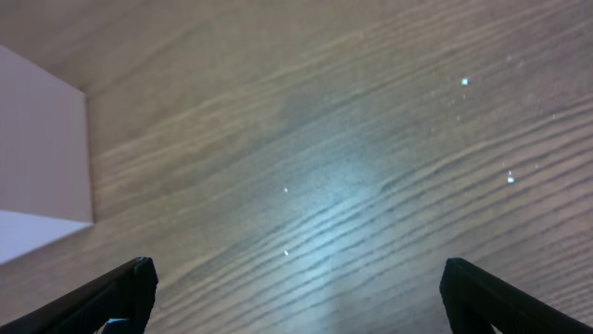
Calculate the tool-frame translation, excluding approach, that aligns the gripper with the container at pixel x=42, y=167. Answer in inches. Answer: 9.8 inches left, then 2.1 inches down
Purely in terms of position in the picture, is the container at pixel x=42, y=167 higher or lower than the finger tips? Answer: Higher
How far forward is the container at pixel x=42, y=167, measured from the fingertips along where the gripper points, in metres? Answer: Approx. 0.192 metres
